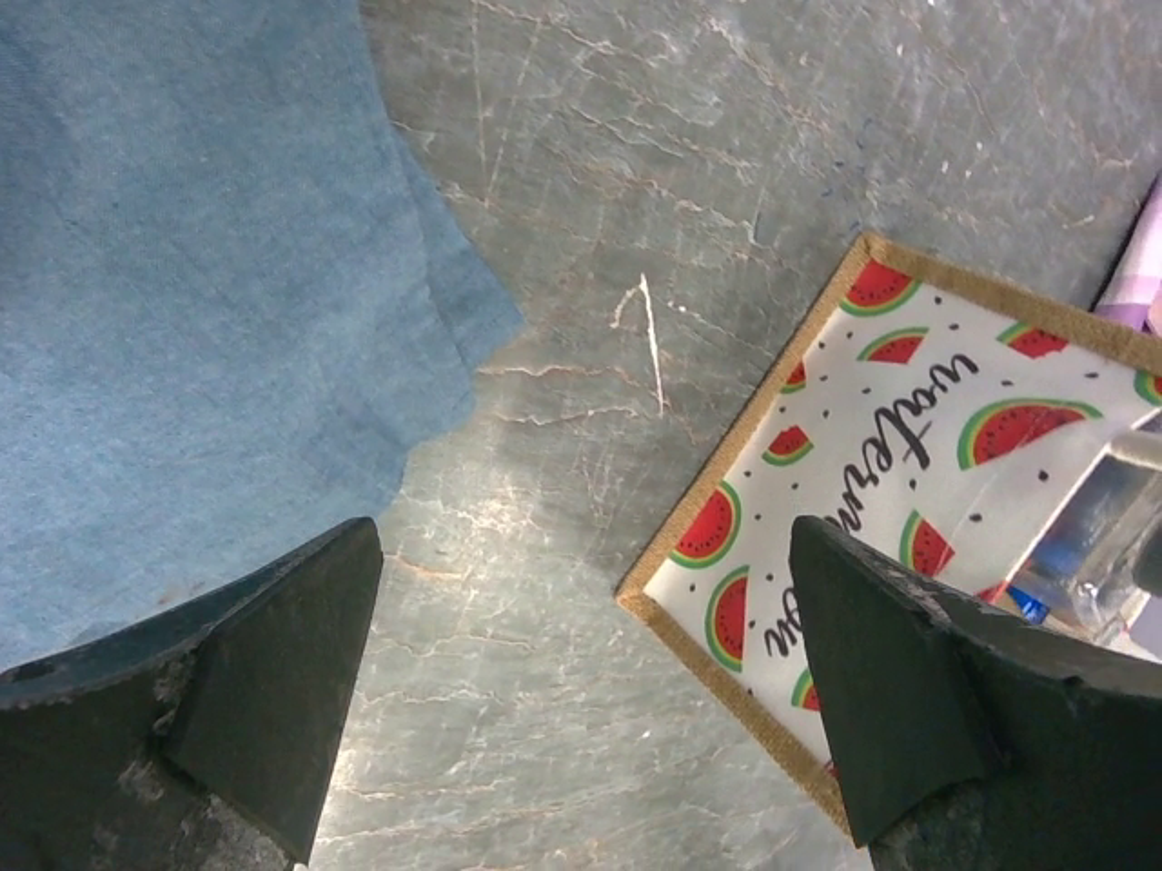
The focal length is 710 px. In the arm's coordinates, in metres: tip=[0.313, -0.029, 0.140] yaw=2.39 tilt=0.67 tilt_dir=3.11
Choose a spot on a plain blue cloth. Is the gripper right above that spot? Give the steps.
Plain blue cloth: pixel (251, 307)
Going straight down, the gripper lands at: (409, 364)
Gap right in the picture ≈ -0.046 m
Gap up in the picture ≈ 0.033 m
Picture right, in the arm's axes = (cos(yaw), sin(yaw)) = (cos(2.39), sin(2.39)) = (-0.731, 0.683)
Picture up, in the arm's axes = (-sin(yaw), cos(yaw)) = (-0.683, -0.731)
Move = gap right × picture right + gap up × picture up = -0.046 × (-0.731, 0.683) + 0.033 × (-0.683, -0.731) = (0.011, -0.056) m
Goal = tip + move = (0.313, -0.029) + (0.011, -0.056) = (0.324, -0.085) m
Distance to move = √(0.011² + (-0.056)²) = 0.057 m
Lined up (within 0.02 m)? 0.057 ≥ 0.02, so no
